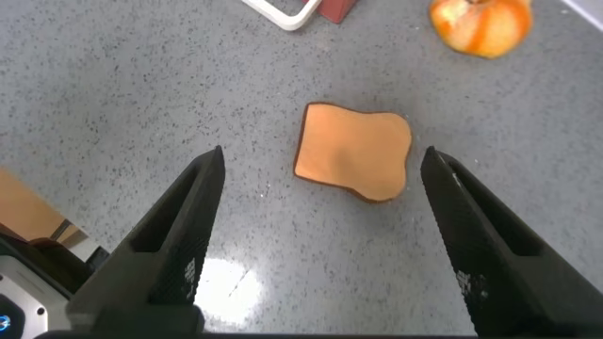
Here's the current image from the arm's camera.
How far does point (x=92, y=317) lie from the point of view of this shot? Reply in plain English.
Point (x=92, y=317) lies at roughly 5.9 cm from the camera.
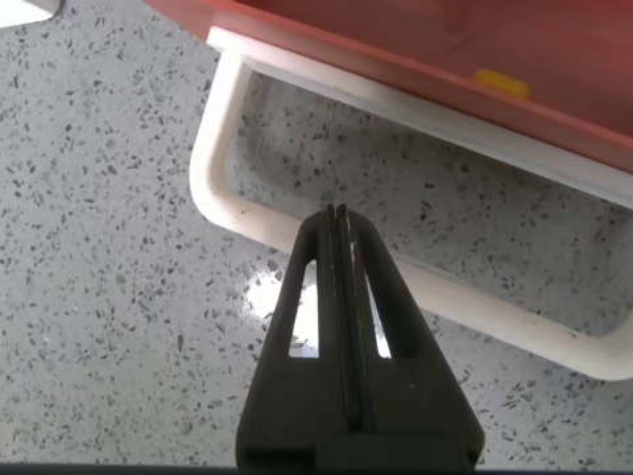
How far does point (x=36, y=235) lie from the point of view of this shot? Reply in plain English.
Point (x=36, y=235) lies at roughly 18.9 cm from the camera.
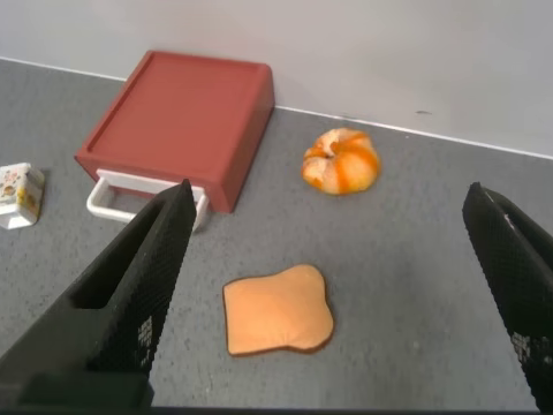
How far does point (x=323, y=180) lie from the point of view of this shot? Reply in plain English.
Point (x=323, y=180) lies at roughly 48.9 cm from the camera.
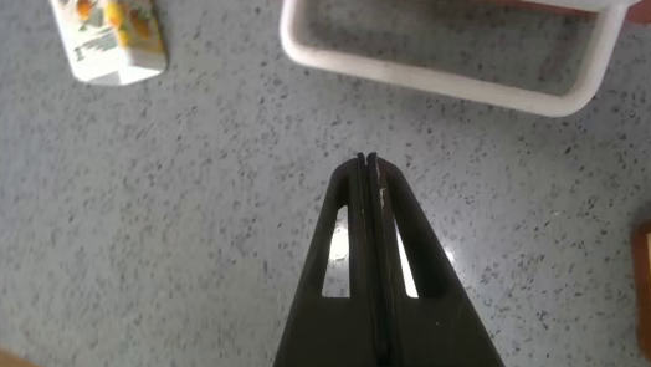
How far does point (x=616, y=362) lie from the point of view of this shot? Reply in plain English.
Point (x=616, y=362) lies at roughly 23.1 cm from the camera.
